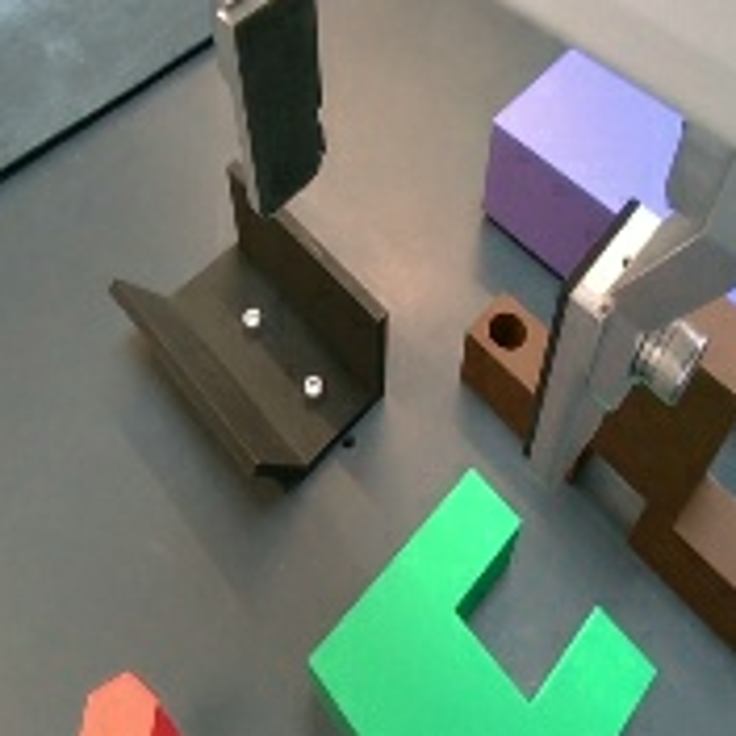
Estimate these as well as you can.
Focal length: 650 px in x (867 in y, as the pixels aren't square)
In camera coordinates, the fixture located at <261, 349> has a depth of 36 cm.
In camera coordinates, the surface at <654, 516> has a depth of 29 cm.
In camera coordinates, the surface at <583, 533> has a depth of 31 cm.
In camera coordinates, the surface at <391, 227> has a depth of 42 cm.
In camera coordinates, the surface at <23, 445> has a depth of 34 cm.
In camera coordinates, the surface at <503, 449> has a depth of 34 cm.
